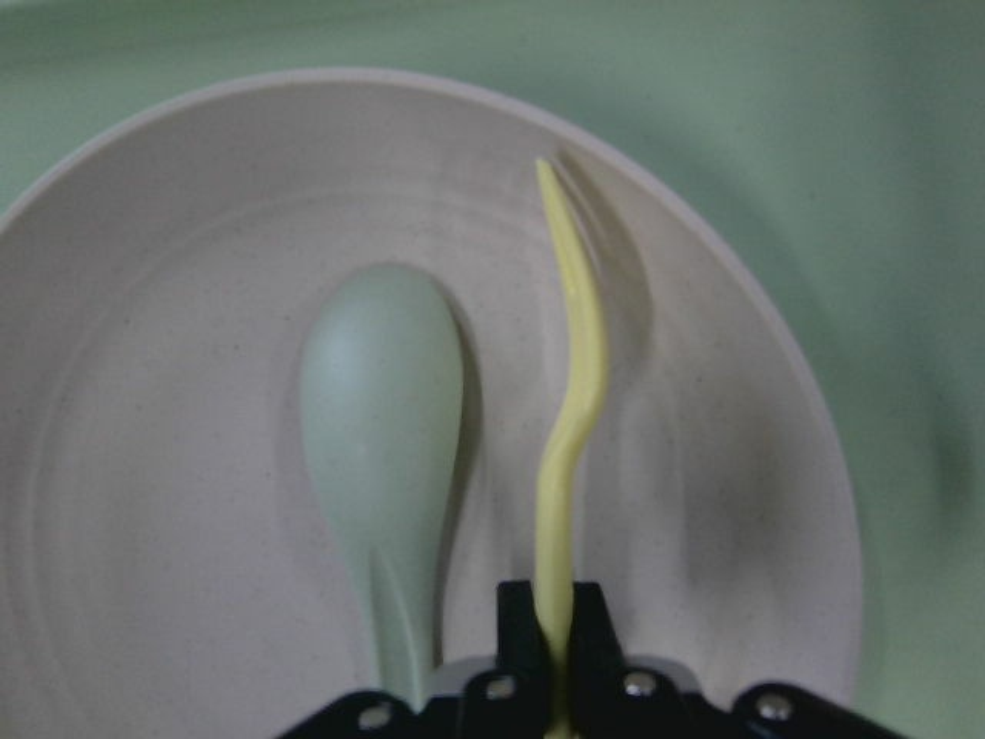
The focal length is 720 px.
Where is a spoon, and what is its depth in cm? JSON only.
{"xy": [380, 365], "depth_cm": 15.1}
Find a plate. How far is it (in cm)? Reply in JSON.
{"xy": [176, 596], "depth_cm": 17.0}
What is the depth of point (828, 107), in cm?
15.1
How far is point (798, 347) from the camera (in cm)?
14.3
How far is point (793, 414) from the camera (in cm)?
14.4
